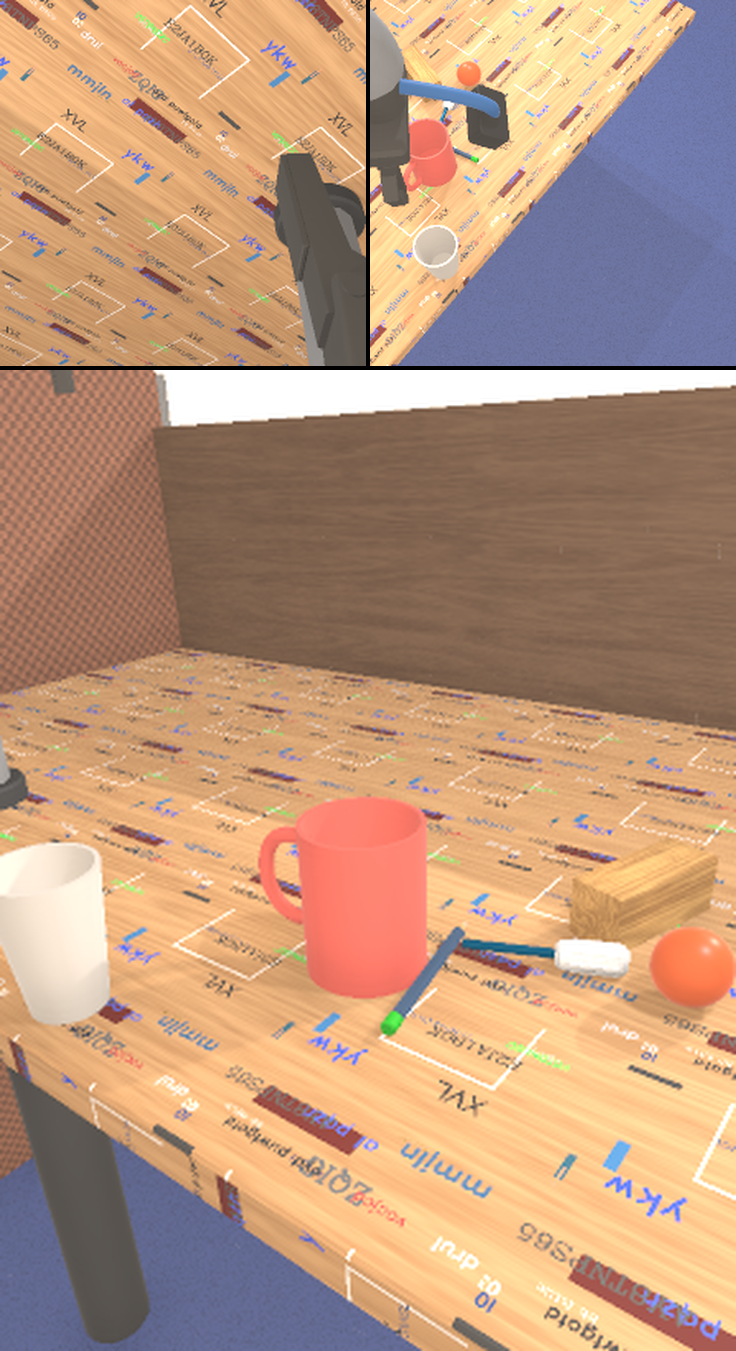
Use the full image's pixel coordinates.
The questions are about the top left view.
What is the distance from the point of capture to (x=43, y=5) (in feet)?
1.467

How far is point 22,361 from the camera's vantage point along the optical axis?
2.763 feet

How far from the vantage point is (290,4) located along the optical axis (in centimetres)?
44.7

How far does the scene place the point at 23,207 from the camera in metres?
0.614

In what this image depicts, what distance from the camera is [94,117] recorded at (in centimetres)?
52.8
